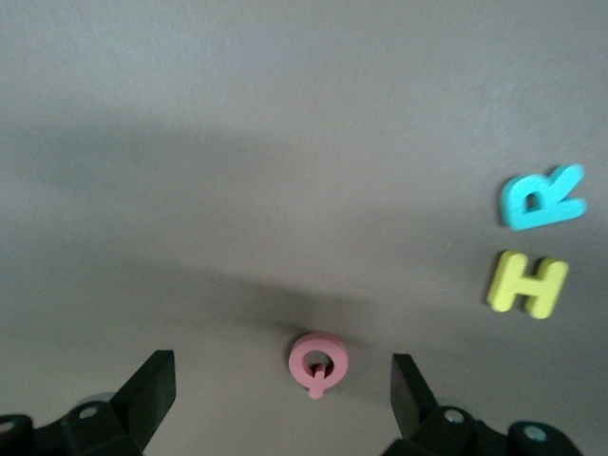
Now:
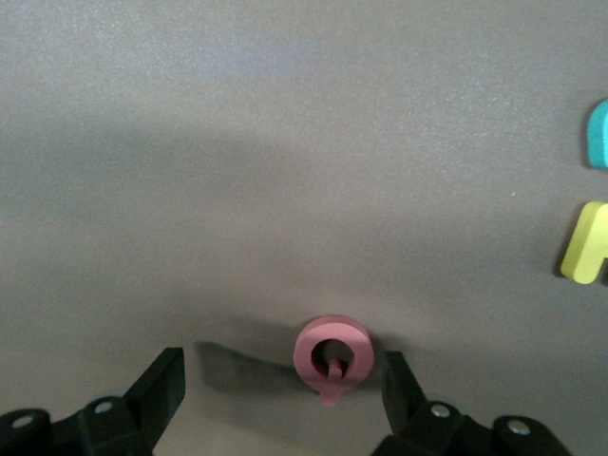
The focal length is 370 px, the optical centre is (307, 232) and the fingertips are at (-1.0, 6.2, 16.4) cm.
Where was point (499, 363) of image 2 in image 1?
[442, 367]
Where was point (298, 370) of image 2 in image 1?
[292, 372]
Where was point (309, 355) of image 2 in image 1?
[300, 361]
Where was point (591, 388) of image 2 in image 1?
[513, 388]
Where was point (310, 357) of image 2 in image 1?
[300, 362]
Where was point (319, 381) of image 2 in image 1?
[307, 380]
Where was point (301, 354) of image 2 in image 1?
[294, 360]
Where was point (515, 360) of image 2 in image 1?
[453, 366]
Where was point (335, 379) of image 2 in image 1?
[319, 379]
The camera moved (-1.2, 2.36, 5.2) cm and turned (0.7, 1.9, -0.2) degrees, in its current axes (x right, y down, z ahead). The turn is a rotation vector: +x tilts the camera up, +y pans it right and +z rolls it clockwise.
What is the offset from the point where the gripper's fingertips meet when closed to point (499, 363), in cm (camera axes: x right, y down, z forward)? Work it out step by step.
Match in image 1: (442, 367)
Lens distortion: small
Corrected for the turn = (442, 367) rotated by (-0.7, -1.9, 0.2) degrees = (428, 371)
Parallax in x = 428 - 499 = -71 px
Pixels from centre = 428 - 307 = 121 px
Depth = (focal length * move right - pixels from centre * move ahead) / parallax = (370 * (-1.2) - 121 * 5.2) / (-71) = (-444 - 629.2) / (-71) = -1073.2 / (-71) = 15.1 cm
Right of the camera = (x - centre x) * depth / focal length = (499 - 307) * 15.1 / 370 = 7.8 cm
Down from the camera = (y - centre y) * depth / focal length = (363 - 232) * 15.1 / 370 = 5.3 cm
Offset = (right, down, depth) - fingertips = (7.8, 5.3, 15.1) - (-1.0, 6.2, 16.4) = (8.8, -0.9, -1.3) cm
Between the fingers? no
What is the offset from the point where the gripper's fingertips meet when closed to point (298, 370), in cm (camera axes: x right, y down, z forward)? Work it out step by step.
Match in image 1: (292, 372)
Lens distortion: small
Corrected for the turn = (292, 372) rotated by (-0.7, -1.9, 0.2) degrees = (279, 377)
Parallax in x = 279 - 298 = -19 px
Pixels from centre = 279 - 307 = -28 px
Depth = (focal length * move right - pixels from centre * move ahead) / parallax = (370 * (-1.2) - (-28) * 5.2) / (-19) = (-444 - (-145.6)) / (-19) = -298.4 / (-19) = 15.7 cm
Right of the camera = (x - centre x) * depth / focal length = (298 - 307) * 15.7 / 370 = -0.4 cm
Down from the camera = (y - centre y) * depth / focal length = (370 - 232) * 15.7 / 370 = 5.9 cm
Offset = (right, down, depth) - fingertips = (-0.4, 5.9, 15.7) - (-1.0, 6.2, 16.4) = (0.6, -0.3, -0.7) cm
Between the fingers? yes
